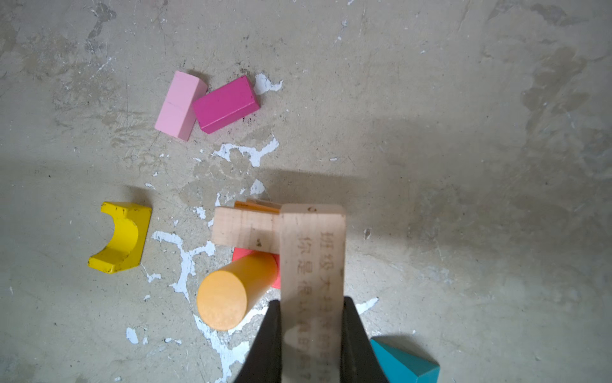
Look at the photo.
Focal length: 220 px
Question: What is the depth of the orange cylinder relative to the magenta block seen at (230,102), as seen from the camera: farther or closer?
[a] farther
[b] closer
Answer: [b] closer

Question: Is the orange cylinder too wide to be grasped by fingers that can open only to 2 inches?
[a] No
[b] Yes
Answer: [a] No

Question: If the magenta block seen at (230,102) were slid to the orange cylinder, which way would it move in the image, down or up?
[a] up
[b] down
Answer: [b] down

